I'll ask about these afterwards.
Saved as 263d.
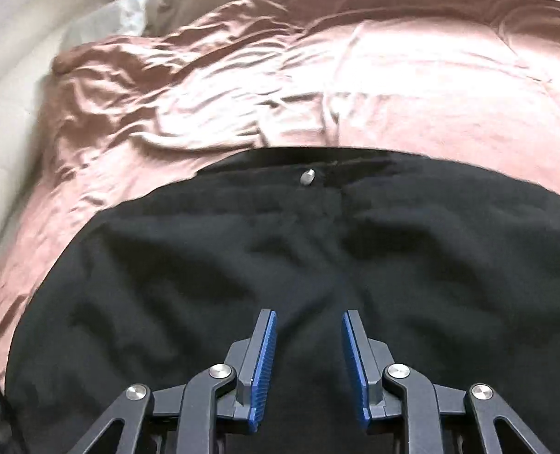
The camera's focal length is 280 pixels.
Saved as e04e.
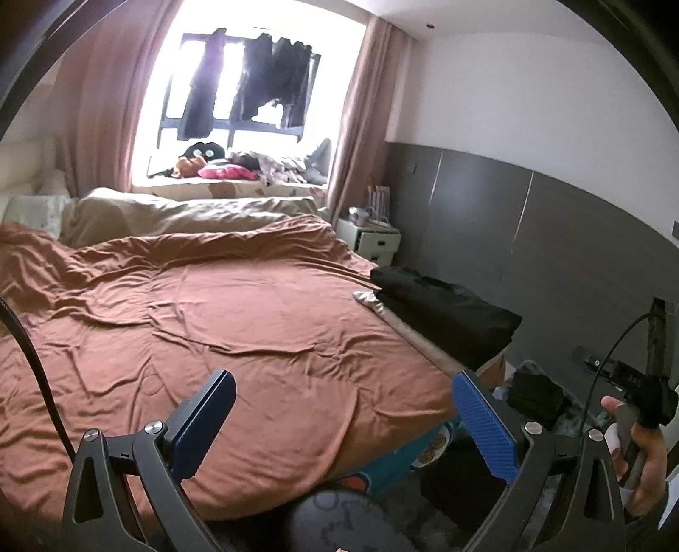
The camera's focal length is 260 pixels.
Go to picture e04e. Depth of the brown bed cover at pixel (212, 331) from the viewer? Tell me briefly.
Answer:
About 55.5 cm from the camera.
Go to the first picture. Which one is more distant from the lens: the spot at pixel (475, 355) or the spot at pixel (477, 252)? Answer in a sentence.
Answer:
The spot at pixel (477, 252) is farther.
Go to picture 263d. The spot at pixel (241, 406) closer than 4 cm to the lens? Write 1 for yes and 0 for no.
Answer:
0
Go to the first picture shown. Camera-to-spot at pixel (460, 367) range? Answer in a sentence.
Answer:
The spot at pixel (460, 367) sits about 12.7 cm away.
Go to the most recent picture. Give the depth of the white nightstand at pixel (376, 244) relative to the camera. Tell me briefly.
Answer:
Roughly 185.4 cm from the viewpoint.
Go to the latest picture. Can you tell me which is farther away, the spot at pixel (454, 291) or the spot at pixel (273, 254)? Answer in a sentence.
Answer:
The spot at pixel (273, 254) is more distant.
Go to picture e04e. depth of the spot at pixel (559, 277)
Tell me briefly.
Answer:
107.1 cm, roughly.
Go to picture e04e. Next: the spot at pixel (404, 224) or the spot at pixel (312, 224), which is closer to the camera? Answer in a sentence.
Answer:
Pretty sure it's the spot at pixel (312, 224).
